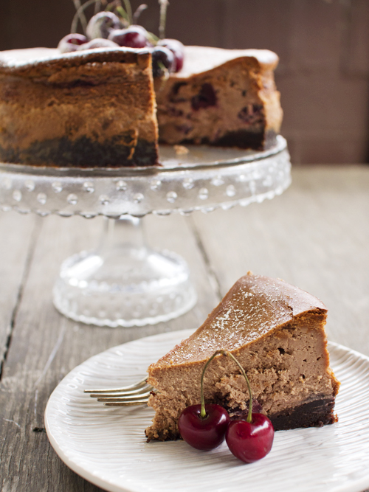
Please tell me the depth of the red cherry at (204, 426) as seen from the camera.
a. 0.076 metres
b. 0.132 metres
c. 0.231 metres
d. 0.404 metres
d
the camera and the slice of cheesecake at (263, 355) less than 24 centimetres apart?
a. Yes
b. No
b
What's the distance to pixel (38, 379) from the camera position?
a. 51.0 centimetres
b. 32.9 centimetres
a
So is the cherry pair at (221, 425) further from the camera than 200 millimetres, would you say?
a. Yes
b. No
a
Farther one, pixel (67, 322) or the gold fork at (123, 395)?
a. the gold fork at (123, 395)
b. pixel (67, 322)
b
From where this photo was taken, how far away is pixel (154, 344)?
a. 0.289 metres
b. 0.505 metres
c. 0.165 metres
b
